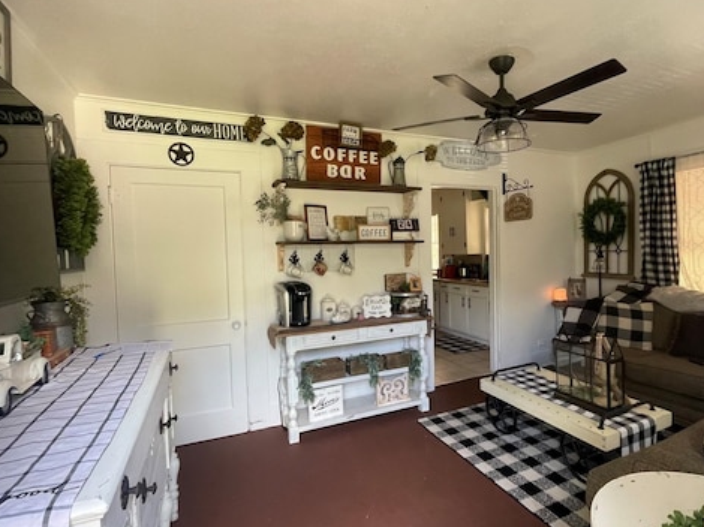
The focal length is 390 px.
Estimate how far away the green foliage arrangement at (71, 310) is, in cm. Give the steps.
Opposite edges: (76, 284), (76, 347)
True size ≈ 28.7 cm
Size in pixels = 347 - 284 = 63 px
Distance from the camera = focal length * true size / size in pixels = 390 * 28.7 / 63 = 177.7 cm
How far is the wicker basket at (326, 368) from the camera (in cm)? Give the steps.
Opposite edges: (300, 373), (346, 366)
True size ≈ 35.6 cm
Size in pixels = sqrt((346 - 300)^2 + (373 - 366)^2) = 47 px
Distance from the camera = focal length * true size / size in pixels = 390 * 35.6 / 47 = 295.4 cm
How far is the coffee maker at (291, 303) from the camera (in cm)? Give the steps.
Opposite edges: (293, 279), (293, 327)
True size ≈ 35.8 cm
Size in pixels = 327 - 279 = 48 px
Distance from the camera = focal length * true size / size in pixels = 390 * 35.8 / 48 = 290.9 cm
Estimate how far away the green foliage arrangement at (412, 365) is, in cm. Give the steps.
Opposite edges: (410, 349), (419, 378)
True size ≈ 26.2 cm
Size in pixels = sqrt((419 - 410)^2 + (378 - 349)^2) = 30 px
Distance from the camera = focal length * true size / size in pixels = 390 * 26.2 / 30 = 340.6 cm
